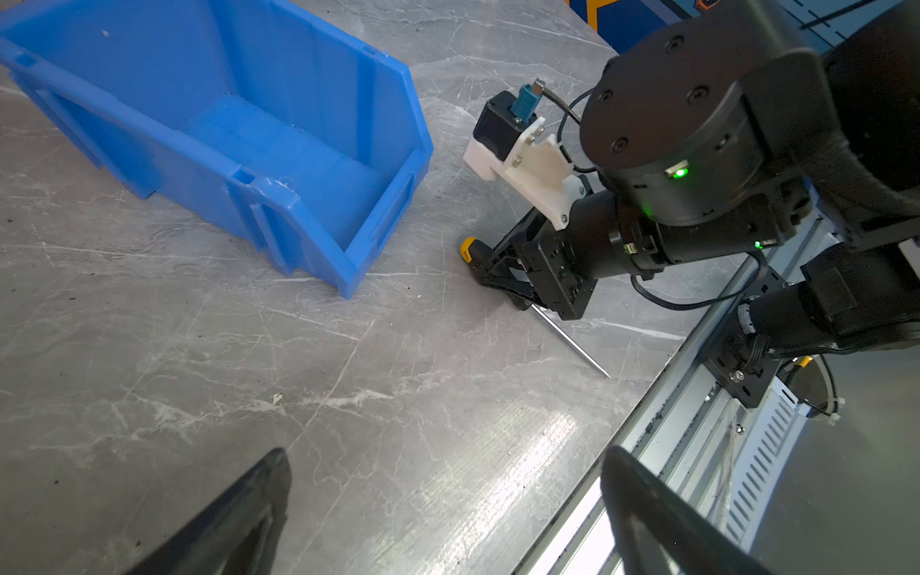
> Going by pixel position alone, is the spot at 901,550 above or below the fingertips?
below
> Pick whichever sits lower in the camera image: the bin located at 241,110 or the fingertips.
the fingertips
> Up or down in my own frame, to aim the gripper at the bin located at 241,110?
up
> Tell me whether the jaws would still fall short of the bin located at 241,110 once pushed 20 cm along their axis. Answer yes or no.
yes
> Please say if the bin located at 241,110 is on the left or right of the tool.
left
